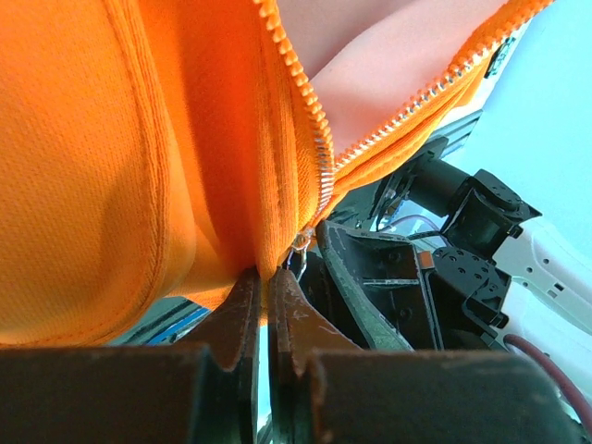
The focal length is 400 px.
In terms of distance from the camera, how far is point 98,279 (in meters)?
0.107

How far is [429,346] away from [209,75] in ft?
0.549

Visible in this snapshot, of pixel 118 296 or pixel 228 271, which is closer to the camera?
pixel 118 296

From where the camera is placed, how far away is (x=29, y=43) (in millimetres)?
78

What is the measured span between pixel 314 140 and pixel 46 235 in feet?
0.234

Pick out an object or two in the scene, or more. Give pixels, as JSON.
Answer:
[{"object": "zipper", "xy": [316, 139]}]

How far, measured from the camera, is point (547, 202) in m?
0.737

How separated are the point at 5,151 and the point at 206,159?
1.85 inches

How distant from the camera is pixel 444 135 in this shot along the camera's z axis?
0.599m

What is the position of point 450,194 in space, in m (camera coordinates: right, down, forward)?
(0.180, -0.032, 0.475)

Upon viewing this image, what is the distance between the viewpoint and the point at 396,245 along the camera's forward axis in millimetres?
212

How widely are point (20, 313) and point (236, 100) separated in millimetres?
77

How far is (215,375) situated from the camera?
0.129 feet

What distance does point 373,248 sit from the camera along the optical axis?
202 mm

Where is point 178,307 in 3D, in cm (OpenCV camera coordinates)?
(-7.5, 5.4, 24.8)

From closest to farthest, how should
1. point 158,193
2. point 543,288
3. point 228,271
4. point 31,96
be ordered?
point 31,96 < point 158,193 < point 228,271 < point 543,288

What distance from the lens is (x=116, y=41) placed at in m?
0.087

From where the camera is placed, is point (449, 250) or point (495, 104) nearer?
point (449, 250)
